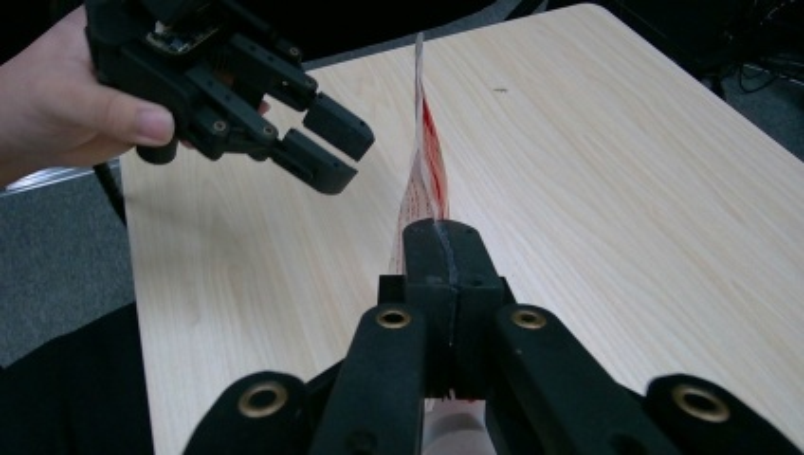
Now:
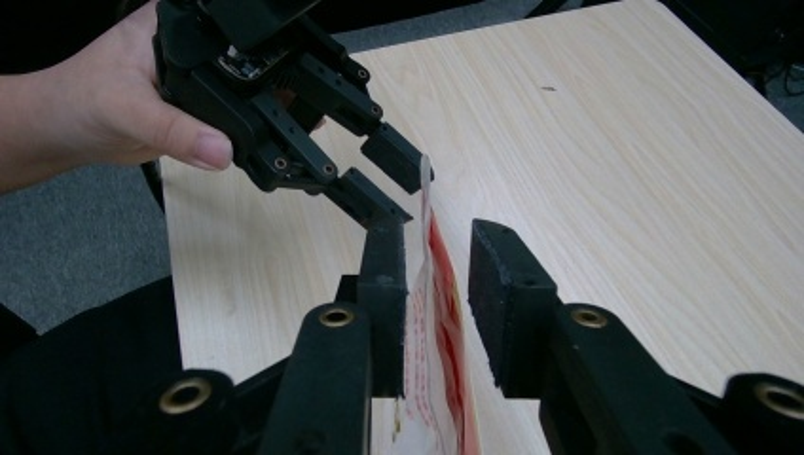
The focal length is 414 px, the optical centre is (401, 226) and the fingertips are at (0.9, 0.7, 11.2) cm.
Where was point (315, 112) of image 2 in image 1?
[256, 93]
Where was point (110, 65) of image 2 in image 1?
[48, 59]
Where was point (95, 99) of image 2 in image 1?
[34, 88]
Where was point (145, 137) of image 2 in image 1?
[85, 118]
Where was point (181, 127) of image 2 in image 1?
[120, 105]
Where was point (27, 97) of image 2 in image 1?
out of view
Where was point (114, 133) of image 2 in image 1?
[57, 121]
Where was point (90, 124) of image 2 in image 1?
[31, 113]
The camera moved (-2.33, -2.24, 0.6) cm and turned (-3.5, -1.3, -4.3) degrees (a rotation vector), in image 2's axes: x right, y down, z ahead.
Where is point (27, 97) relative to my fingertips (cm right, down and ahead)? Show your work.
Match in image 1: out of view, so can't triangulate
Depth ≈ 19.4 cm
Right of the camera ≈ -17.7 cm
Down from the camera ≈ -6.1 cm
Offset = (right, down, depth) - fingertips = (-17.7, -6.1, 19.4) - (0.9, 0.7, 11.2) = (-18.6, -6.8, 8.2) cm
Between the fingers? no
